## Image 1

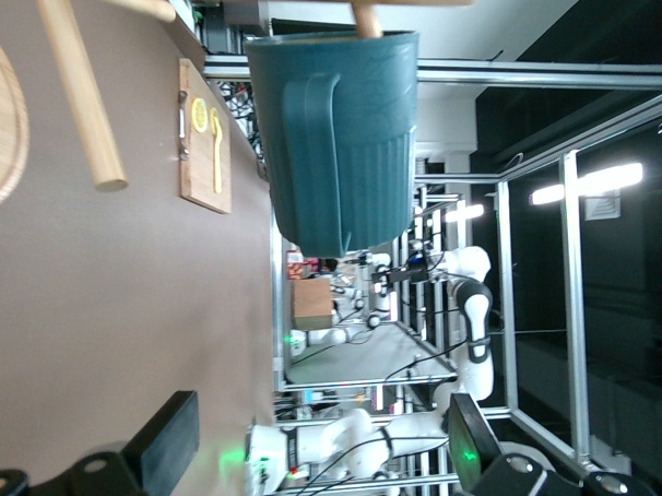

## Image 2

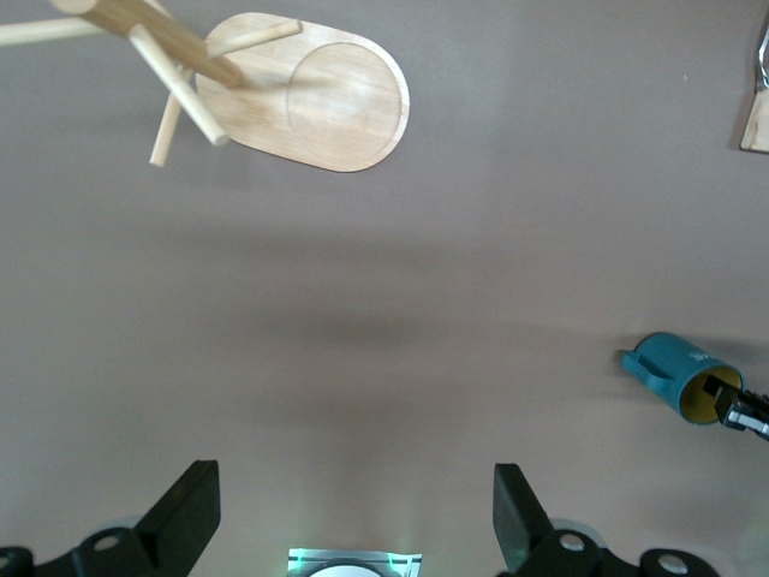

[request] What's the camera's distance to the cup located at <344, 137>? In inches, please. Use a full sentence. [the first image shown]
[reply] The range from the camera to the cup located at <344, 137> is 7.2 inches.
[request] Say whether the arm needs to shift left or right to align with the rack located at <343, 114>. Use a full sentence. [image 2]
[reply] The lateral correction needed for the rack located at <343, 114> is to the left.
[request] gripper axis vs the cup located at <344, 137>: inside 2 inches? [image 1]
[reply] No.
